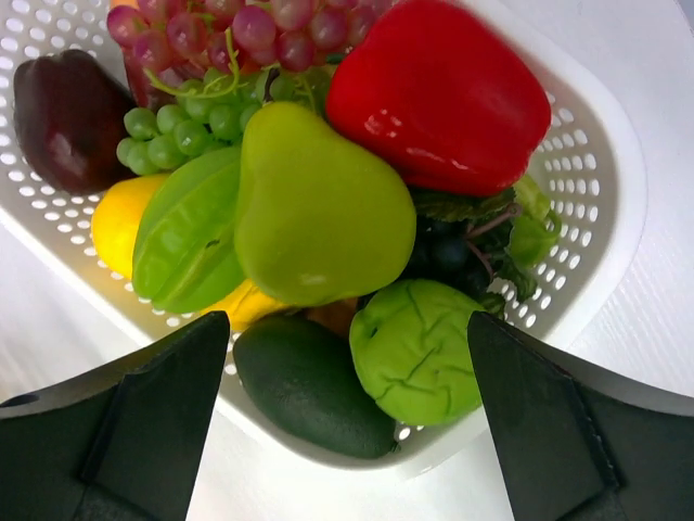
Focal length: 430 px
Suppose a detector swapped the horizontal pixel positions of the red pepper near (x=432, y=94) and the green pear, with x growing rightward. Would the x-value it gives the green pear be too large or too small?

too large

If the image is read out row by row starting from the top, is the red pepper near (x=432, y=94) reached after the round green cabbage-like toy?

no

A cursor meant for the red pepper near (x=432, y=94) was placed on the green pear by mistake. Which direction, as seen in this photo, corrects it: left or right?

right

